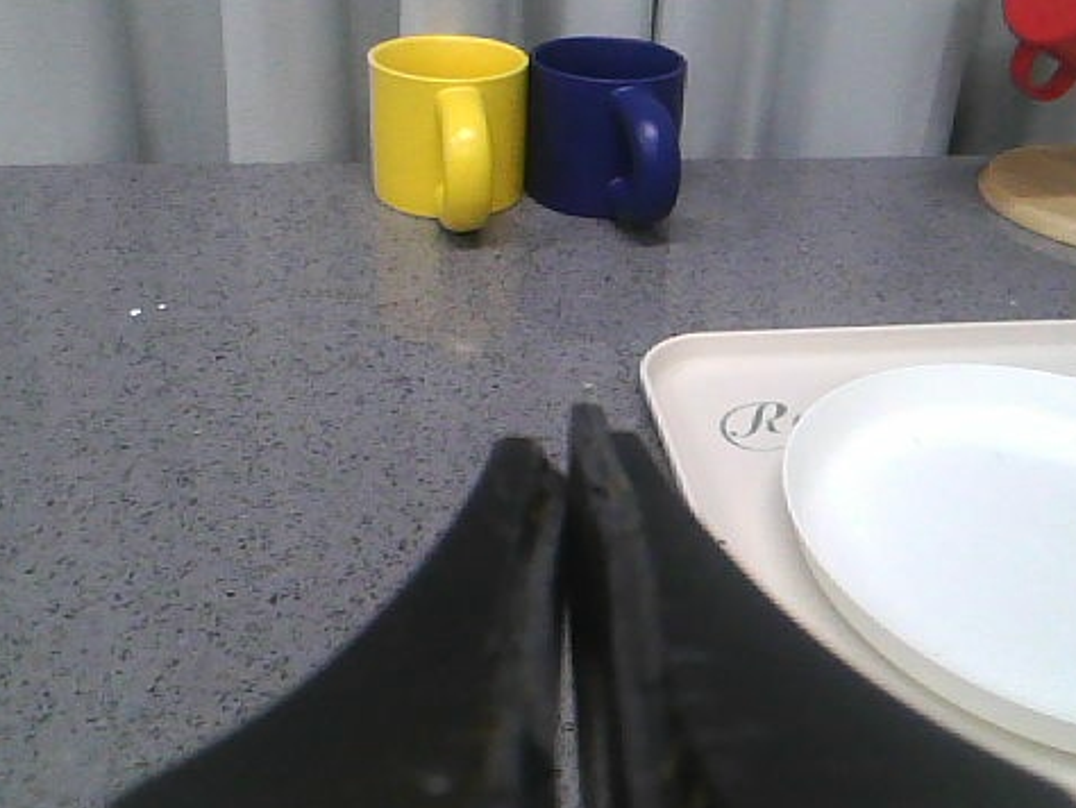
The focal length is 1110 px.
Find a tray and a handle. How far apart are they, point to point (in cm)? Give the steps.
Tray: pixel (729, 396), depth ≈ 46.7 cm
Handle: pixel (466, 169), depth ≈ 56.4 cm
Offset across the image ≈ 15.7 cm
Depth offset = 56.4 − 46.7 = 9.7 cm
Total distance = √(offset across the image² + depth offset²) = √(15.7² + 9.7²) = 18.5 cm
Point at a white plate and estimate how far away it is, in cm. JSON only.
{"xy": [1052, 545], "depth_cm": 38.9}
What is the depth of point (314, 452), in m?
0.420
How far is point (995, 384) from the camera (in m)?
0.457
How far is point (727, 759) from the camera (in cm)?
6.3
